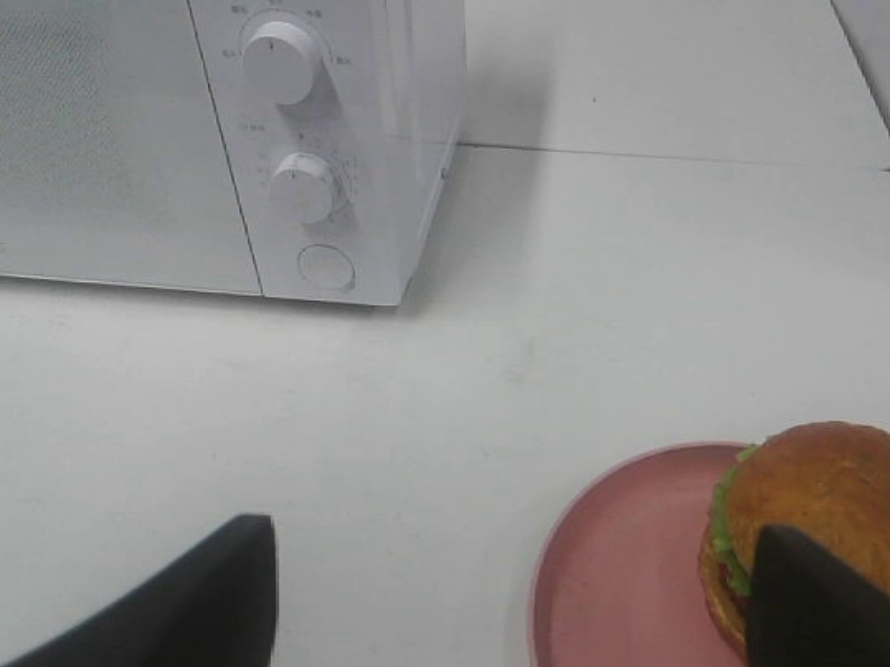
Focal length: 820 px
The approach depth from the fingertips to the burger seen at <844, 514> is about 17.1 centimeters.
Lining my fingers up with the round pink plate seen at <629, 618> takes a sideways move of 5.6 centimeters to the right.
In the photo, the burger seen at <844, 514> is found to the right of the gripper.
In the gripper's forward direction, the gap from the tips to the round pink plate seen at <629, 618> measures 22.5 centimeters.
